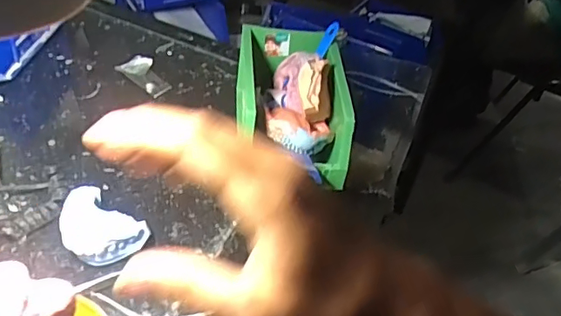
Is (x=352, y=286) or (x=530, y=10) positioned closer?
(x=352, y=286)

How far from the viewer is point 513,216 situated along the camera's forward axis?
1.477 metres

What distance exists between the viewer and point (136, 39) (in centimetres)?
66.2

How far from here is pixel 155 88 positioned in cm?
59.1

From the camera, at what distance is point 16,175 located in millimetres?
479

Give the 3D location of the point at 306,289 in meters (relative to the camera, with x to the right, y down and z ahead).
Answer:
(0.011, 0.058, 0.229)

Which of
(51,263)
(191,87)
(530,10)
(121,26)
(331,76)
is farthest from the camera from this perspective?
(530,10)

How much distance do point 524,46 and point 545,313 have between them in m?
0.713

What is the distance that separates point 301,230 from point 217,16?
70.2cm

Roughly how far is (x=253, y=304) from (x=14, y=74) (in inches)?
18.75

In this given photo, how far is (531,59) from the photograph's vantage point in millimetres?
1429

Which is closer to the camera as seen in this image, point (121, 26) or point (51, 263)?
point (51, 263)

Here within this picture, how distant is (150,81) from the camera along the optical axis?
595 mm

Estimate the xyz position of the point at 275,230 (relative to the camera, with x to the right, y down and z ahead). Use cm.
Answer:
(-0.2, 3.2, 22.8)

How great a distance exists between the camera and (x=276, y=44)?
56.3 cm

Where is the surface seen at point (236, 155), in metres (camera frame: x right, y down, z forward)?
(-0.020, -0.001, 0.229)

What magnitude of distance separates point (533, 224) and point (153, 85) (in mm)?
1306

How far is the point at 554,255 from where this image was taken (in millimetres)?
1427

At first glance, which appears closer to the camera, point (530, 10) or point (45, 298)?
point (45, 298)

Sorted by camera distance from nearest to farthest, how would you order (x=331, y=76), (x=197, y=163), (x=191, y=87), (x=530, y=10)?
1. (x=197, y=163)
2. (x=331, y=76)
3. (x=191, y=87)
4. (x=530, y=10)

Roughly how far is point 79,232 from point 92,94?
224 mm

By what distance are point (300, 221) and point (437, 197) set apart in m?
1.470

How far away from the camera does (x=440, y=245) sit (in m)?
1.610
